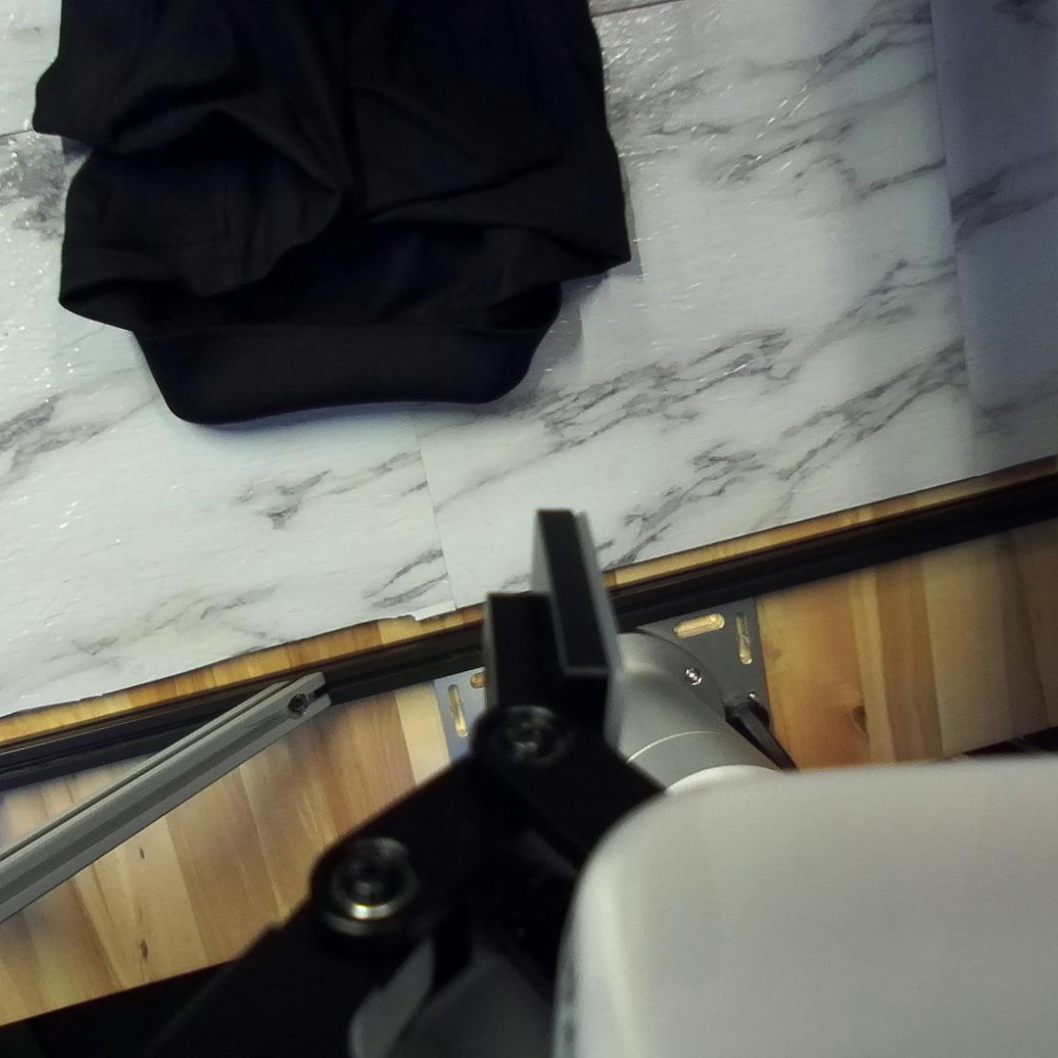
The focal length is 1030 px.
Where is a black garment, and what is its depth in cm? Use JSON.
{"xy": [346, 192], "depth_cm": 47.7}
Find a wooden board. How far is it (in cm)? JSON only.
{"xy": [940, 651], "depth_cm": 61.1}
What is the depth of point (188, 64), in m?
0.454
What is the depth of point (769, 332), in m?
0.553
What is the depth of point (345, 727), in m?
0.563
